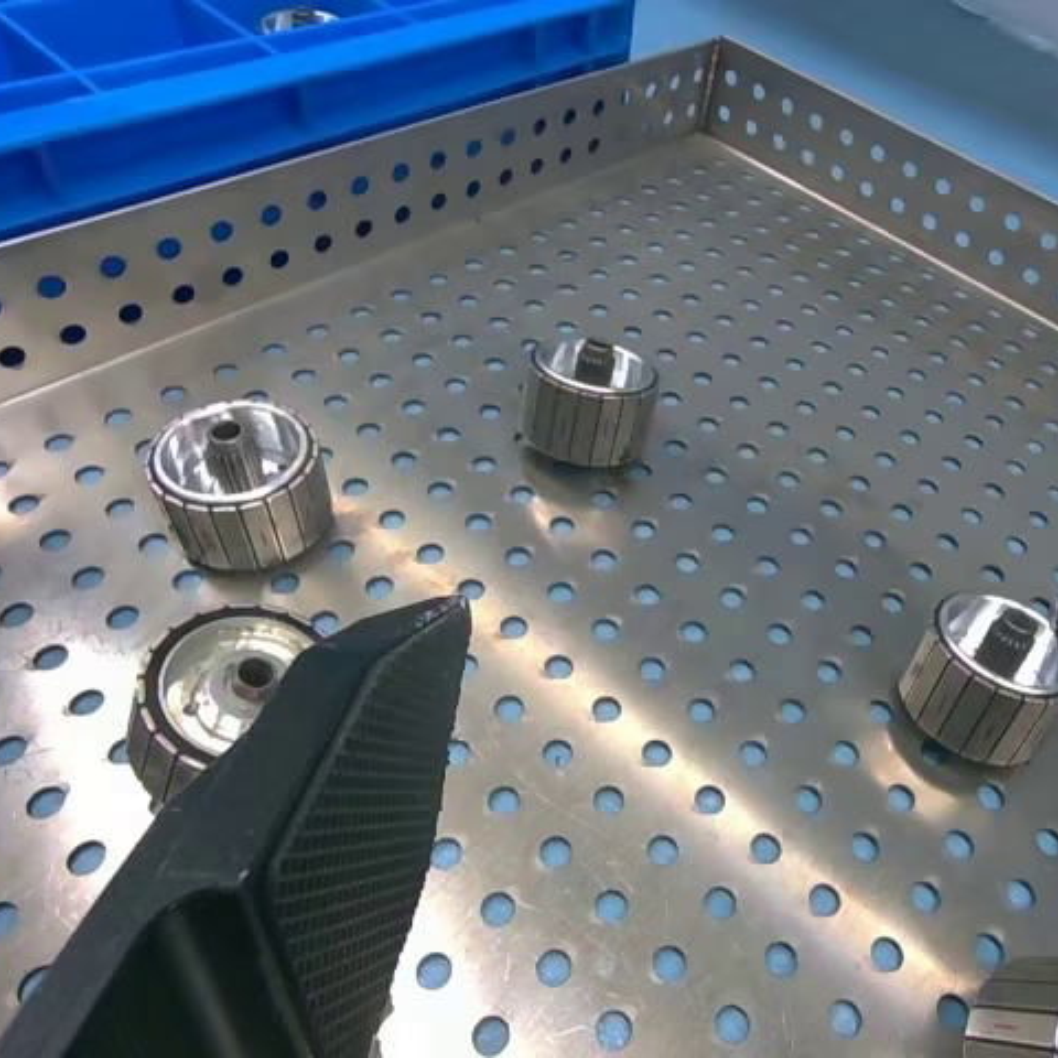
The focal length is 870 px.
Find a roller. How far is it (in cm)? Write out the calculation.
Position in the image: (984, 673)
Endpoints: (952, 754), (1026, 606)
Apparent span = √((1026 − 952)² + (754 − 606)²) = 165 px
Physical span ≈ 4.0 cm
Depth = focal length × physical span / apparent span = 870 × 4.0 / 165 = 21.1 cm
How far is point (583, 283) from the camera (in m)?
0.323
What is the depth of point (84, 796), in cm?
17.4
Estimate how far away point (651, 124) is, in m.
0.391
